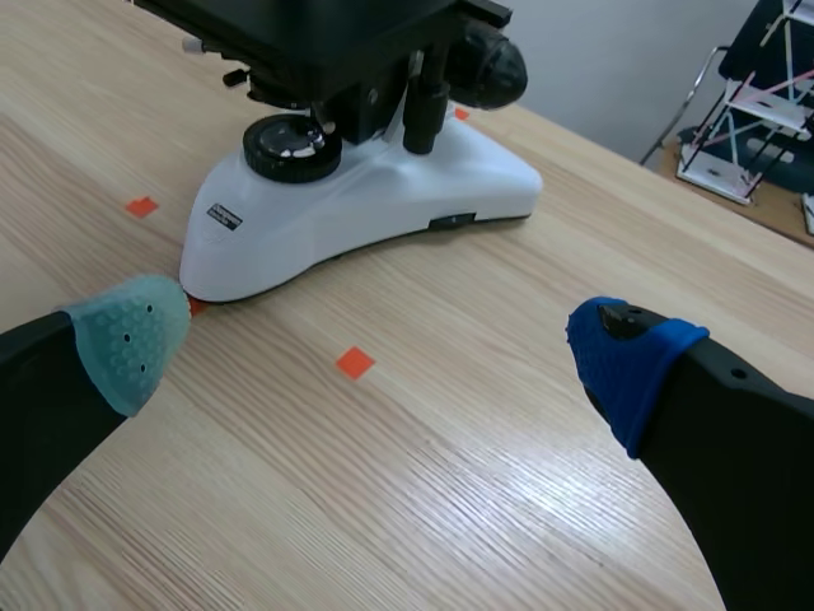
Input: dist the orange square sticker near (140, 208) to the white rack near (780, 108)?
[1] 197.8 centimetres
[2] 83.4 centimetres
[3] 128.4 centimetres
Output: 3
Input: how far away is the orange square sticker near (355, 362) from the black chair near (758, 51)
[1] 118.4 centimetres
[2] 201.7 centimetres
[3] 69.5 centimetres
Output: 1
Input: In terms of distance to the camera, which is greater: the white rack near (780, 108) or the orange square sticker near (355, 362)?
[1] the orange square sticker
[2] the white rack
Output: 2
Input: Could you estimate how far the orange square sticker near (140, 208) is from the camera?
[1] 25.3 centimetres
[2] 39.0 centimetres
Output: 2
